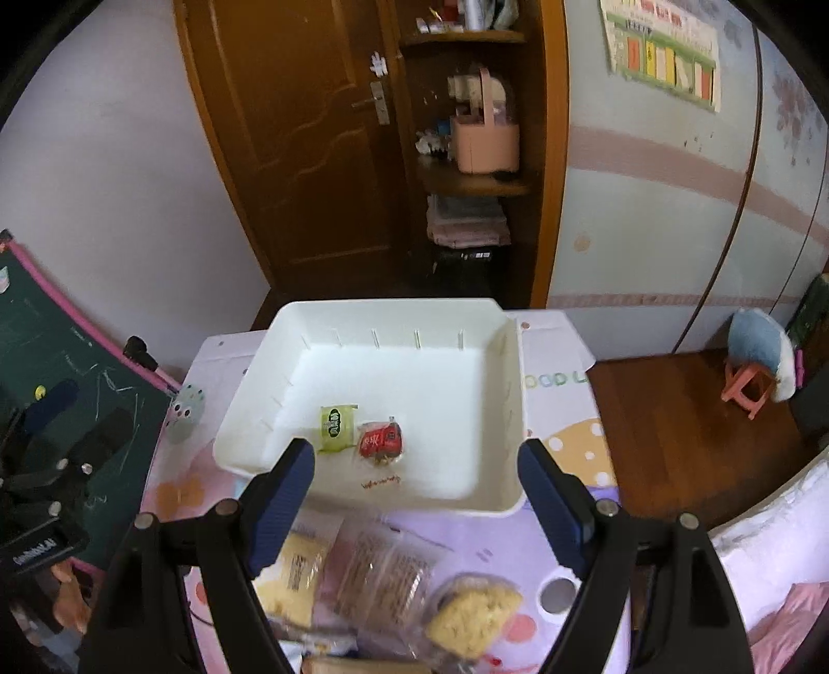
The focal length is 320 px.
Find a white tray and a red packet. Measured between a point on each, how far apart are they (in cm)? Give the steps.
White tray: at (481, 497), depth ≈ 30.7 cm
Red packet: at (381, 440), depth ≈ 33.3 cm
Gap across the image ≈ 12.1 cm
Depth gap = 33.3 - 30.7 = 2.6 cm
Total distance = sqrt(gap across the image^2 + depth gap^2) = sqrt(12.1^2 + 2.6^2) = 12.4 cm
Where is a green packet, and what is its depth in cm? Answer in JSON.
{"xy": [337, 427], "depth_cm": 36.8}
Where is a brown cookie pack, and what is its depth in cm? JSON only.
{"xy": [381, 576], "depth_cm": 23.1}
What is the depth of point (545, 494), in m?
0.09
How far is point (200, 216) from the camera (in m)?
1.03
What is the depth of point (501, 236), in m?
1.01
